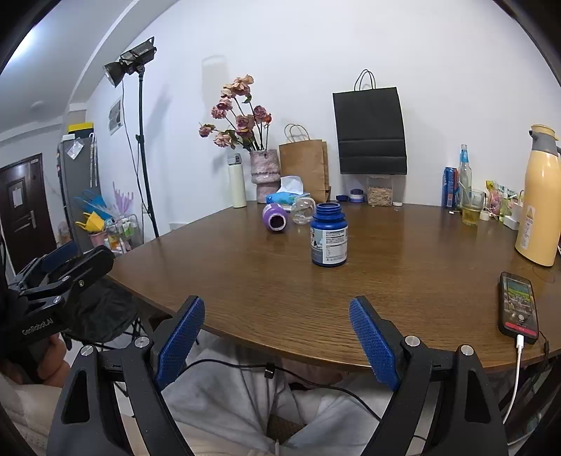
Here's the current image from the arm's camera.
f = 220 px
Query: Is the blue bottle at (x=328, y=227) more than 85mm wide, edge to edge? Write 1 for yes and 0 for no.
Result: 0
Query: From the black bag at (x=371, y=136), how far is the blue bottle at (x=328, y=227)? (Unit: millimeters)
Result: 515mm
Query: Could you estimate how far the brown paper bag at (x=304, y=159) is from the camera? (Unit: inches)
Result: 33.0in
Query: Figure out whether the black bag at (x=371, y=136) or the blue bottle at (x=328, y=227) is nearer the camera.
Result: the blue bottle
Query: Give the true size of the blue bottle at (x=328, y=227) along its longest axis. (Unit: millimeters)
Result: 103mm
